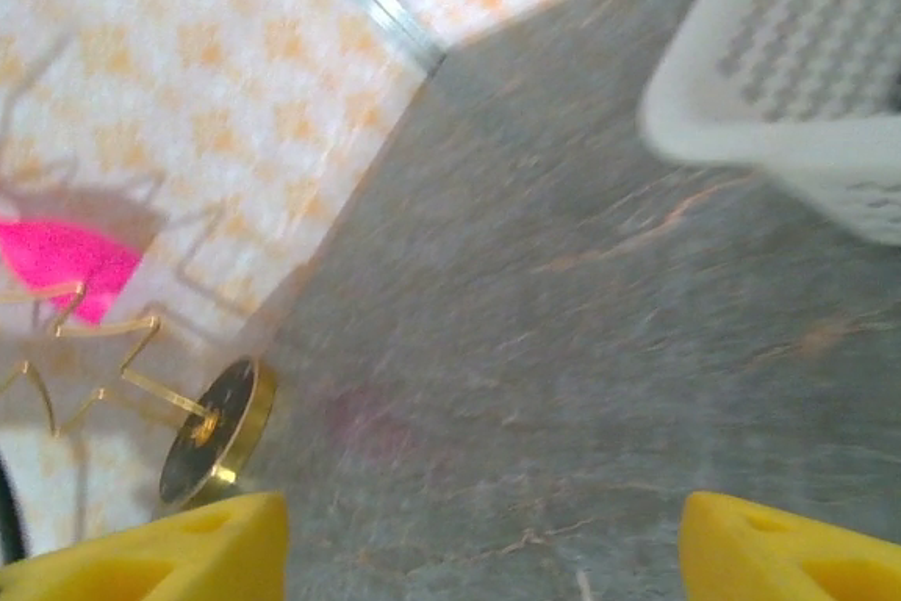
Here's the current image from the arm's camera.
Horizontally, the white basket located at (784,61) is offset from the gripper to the right.
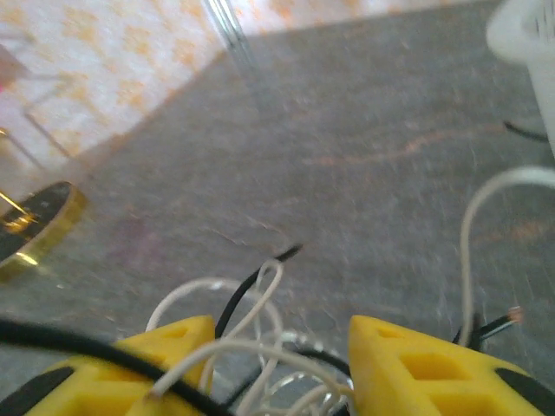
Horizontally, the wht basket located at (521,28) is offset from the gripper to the right.
